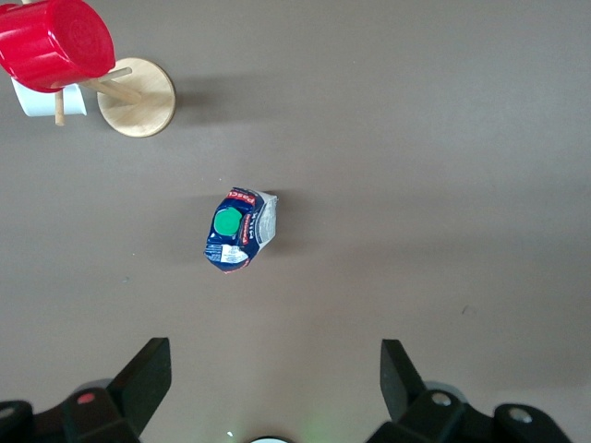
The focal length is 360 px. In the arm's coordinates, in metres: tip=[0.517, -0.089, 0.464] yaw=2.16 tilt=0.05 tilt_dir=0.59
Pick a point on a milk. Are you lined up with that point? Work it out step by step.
Milk: pixel (238, 229)
Where the gripper would land: (292, 223)
Error right in the picture ≈ -0.063 m
Error up in the picture ≈ 0.021 m
Picture right, in the arm's axes = (cos(yaw), sin(yaw)) = (cos(2.16), sin(2.16)) = (-0.556, 0.831)
Picture up, in the arm's axes = (-sin(yaw), cos(yaw)) = (-0.831, -0.556)
Move = error right × picture right + error up × picture up = -0.063 × (-0.556, 0.831) + 0.021 × (-0.831, -0.556) = (0.018, -0.064) m
Goal = tip + move = (0.517, -0.089) + (0.018, -0.064) = (0.535, -0.153) m
Distance to move = √(0.018² + (-0.064)²) = 0.066 m
Lined up (within 0.02 m)? 0.066 ≥ 0.02, so no
